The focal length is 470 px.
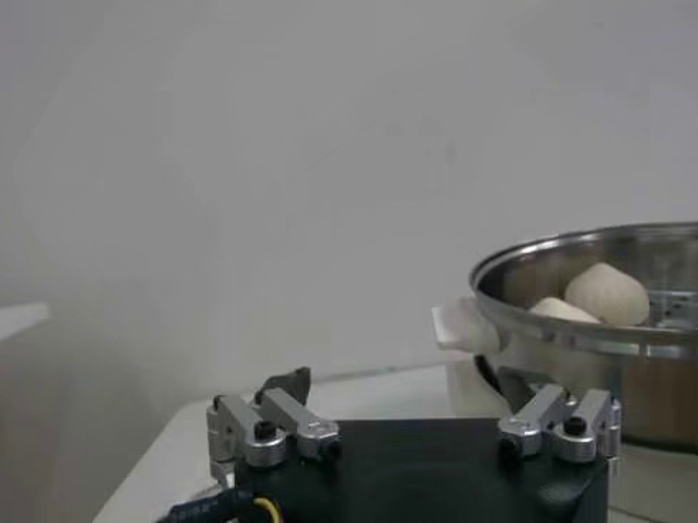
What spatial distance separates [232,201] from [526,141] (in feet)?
1.42

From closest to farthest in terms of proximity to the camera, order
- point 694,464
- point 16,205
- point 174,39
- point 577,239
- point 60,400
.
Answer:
point 694,464
point 577,239
point 174,39
point 16,205
point 60,400

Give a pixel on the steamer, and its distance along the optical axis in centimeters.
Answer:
(663, 356), 23.4 centimeters

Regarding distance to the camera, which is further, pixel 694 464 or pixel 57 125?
pixel 57 125

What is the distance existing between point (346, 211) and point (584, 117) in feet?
1.20

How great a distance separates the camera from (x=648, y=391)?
0.24m

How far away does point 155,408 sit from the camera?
0.77 meters

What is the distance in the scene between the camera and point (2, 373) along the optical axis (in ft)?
2.51

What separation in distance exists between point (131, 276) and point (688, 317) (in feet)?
2.34

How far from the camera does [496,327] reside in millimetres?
324

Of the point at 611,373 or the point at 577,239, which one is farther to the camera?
the point at 577,239

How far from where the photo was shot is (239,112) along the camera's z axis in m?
0.66

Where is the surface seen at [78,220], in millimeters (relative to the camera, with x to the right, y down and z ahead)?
(-390, -59, 702)

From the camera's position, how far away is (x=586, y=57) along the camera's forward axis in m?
0.62

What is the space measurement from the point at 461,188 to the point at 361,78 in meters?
0.21

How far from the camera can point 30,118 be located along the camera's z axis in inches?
26.39

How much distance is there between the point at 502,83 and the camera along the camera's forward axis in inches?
25.08

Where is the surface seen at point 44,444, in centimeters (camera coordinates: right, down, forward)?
(-49.8, 30.0, 79.3)
